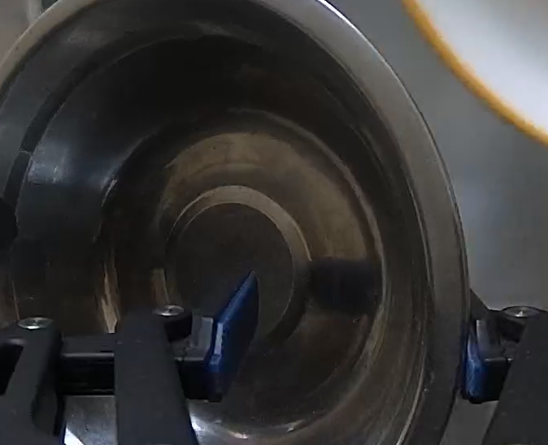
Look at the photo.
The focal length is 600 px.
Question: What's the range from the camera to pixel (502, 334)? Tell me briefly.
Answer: The depth is 9.6 centimeters.

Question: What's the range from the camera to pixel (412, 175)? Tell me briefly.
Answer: The depth is 10.4 centimeters.

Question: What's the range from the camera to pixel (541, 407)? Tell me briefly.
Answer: The depth is 6.8 centimeters.

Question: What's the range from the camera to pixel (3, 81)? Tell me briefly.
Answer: The depth is 14.7 centimeters.

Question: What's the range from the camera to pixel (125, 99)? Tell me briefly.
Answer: The depth is 15.7 centimeters.

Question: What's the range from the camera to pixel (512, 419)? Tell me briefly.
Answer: The depth is 6.7 centimeters.

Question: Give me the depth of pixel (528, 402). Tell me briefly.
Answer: Somewhere near 7.0 centimeters.

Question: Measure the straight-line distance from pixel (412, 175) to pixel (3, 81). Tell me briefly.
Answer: The distance is about 10.9 centimeters.

